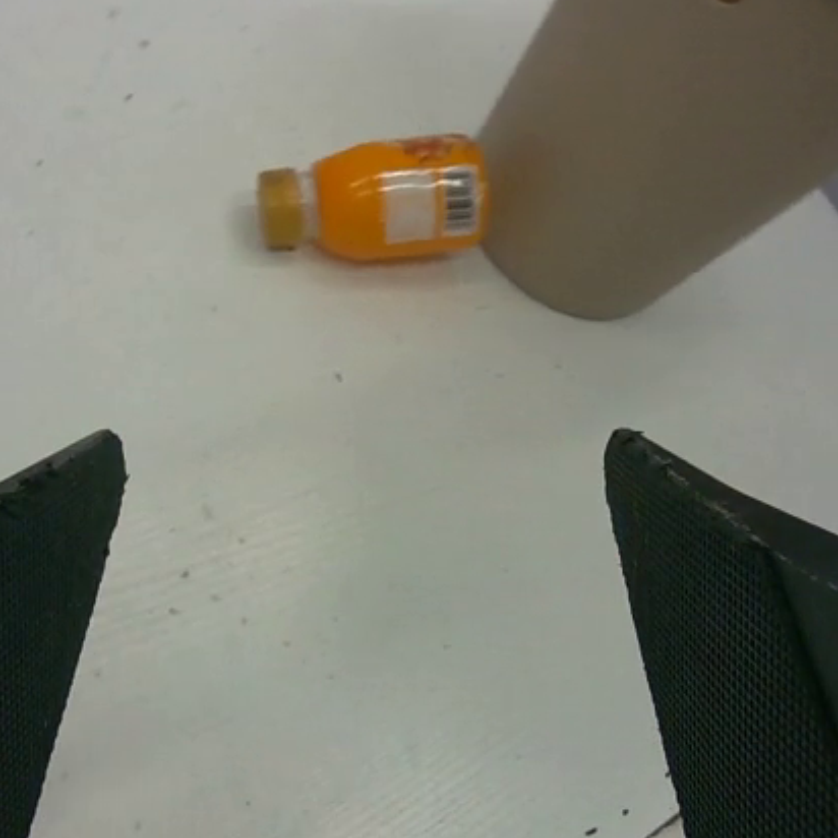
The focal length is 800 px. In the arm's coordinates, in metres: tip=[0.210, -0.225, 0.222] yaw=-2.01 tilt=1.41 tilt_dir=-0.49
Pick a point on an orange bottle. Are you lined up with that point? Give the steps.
Orange bottle: pixel (389, 200)
Spot straight below the gripper: (183, 684)
Gap right in the picture ≈ 0.061 m
Gap up in the picture ≈ 0.227 m
Picture right, in the arm's axes = (cos(yaw), sin(yaw)) = (cos(-2.01), sin(-2.01)) = (-0.425, -0.905)
Picture up, in the arm's axes = (-sin(yaw), cos(yaw)) = (0.905, -0.425)
Move = gap right × picture right + gap up × picture up = 0.061 × (-0.425, -0.905) + 0.227 × (0.905, -0.425) = (0.180, -0.152) m
Goal = tip + move = (0.210, -0.225) + (0.180, -0.152) = (0.390, -0.377) m
Length of the move = √(0.180² + (-0.152)²) = 0.236 m
Lined up (within 0.02 m)? 0.236 ≥ 0.02, so no
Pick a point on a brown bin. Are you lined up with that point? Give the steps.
Brown bin: pixel (733, 43)
Spot straight below the gripper: (183, 684)
Gap right in the picture ≈ 0.158 m
Gap up in the picture ≈ 0.222 m
Picture right, in the arm's axes = (cos(yaw), sin(yaw)) = (cos(-2.01), sin(-2.01)) = (-0.425, -0.905)
Picture up, in the arm's axes = (-sin(yaw), cos(yaw)) = (0.905, -0.425)
Move = gap right × picture right + gap up × picture up = 0.158 × (-0.425, -0.905) + 0.222 × (0.905, -0.425) = (0.134, -0.237) m
Goal = tip + move = (0.210, -0.225) + (0.134, -0.237) = (0.344, -0.462) m
Length of the move = √(0.134² + (-0.237)²) = 0.272 m
Lined up (within 0.02 m)? 0.272 ≥ 0.02, so no
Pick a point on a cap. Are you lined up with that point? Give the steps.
Cap: pixel (275, 186)
Spot straight below the gripper: (183, 684)
Gap right in the picture ≈ 0.007 m
Gap up in the picture ≈ 0.234 m
Picture right, in the arm's axes = (cos(yaw), sin(yaw)) = (cos(-2.01), sin(-2.01)) = (-0.425, -0.905)
Picture up, in the arm's axes = (-sin(yaw), cos(yaw)) = (0.905, -0.425)
Move = gap right × picture right + gap up × picture up = 0.007 × (-0.425, -0.905) + 0.234 × (0.905, -0.425) = (0.209, -0.106) m
Goal = tip + move = (0.210, -0.225) + (0.209, -0.106) = (0.419, -0.331) m
Length of the move = √(0.209² + (-0.106)²) = 0.234 m
Lined up (within 0.02 m)? 0.234 ≥ 0.02, so no
